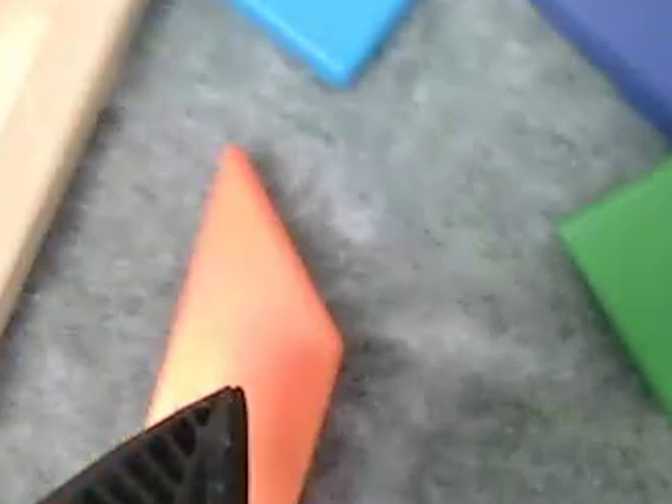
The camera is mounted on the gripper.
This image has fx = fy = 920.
does the tray @ x=78, y=64 exceed 78 mm in distance from the camera
(yes/no)
=> yes
camera to pixel x=33, y=117 distance pls
Tell me briefly.
=> Pixel x=33, y=117 lies at roughly 139 mm from the camera.
Depth of pixel x=494, y=425 from the viewer? Tell me briefly.
=> Pixel x=494, y=425 has a depth from the camera of 150 mm.
Give the depth of pixel x=433, y=210 relative to the camera. Tell me briefly.
=> From where the picture was taken, pixel x=433, y=210 is about 151 mm away.
Please give distance of the tray @ x=78, y=64 from pixel x=482, y=462. Tell me briefly.
=> The distance of the tray @ x=78, y=64 from pixel x=482, y=462 is about 89 mm.
Estimate the camera's range to pixel x=482, y=462. Tell me briefly.
=> The estimated depth of pixel x=482, y=462 from the camera is 149 mm.
Distance of pixel x=476, y=205 from the lens? Tell me briefly.
=> The depth of pixel x=476, y=205 is 152 mm.
